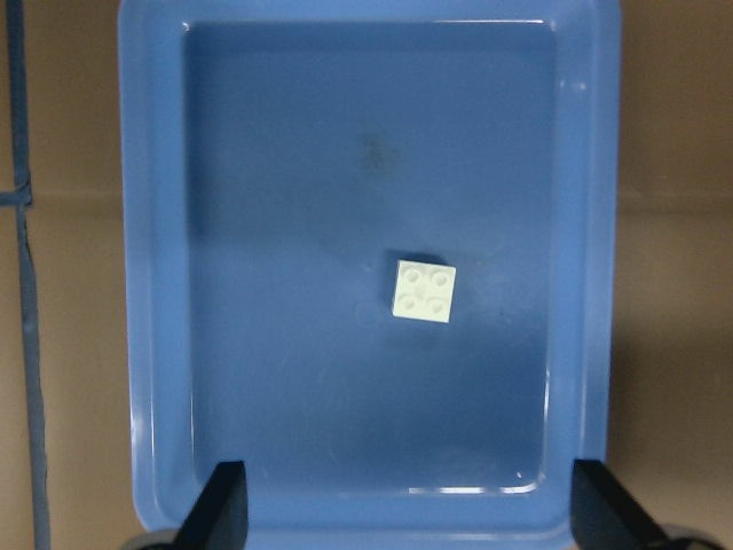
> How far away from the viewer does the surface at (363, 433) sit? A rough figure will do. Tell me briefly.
The camera is 33 centimeters from the surface at (363, 433).
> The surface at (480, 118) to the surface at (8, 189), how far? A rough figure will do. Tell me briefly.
I get 28 centimeters.
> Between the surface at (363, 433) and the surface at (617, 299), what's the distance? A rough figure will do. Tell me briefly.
Roughly 17 centimeters in a straight line.
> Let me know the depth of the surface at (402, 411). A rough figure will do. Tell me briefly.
Somewhere near 32 centimeters.
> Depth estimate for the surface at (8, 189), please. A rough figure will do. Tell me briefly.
Roughly 32 centimeters from the viewpoint.
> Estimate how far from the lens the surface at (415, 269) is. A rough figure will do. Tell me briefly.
Its depth is about 30 centimeters.
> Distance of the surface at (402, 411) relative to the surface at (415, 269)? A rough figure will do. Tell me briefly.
About 9 centimeters, straight-line.
